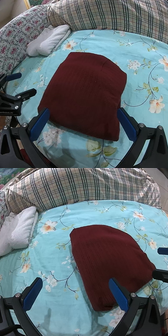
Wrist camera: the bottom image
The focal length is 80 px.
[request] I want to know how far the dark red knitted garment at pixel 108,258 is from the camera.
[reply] Somewhere near 18.5 cm.
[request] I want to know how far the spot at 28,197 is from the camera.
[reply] Somewhere near 33.9 cm.
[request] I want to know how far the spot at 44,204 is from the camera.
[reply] Somewhere near 42.7 cm.
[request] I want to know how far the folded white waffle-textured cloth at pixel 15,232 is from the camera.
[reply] Somewhere near 28.5 cm.
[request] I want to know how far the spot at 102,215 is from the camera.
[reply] Somewhere near 41.3 cm.
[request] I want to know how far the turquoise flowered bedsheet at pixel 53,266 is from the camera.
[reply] Somewhere near 25.3 cm.
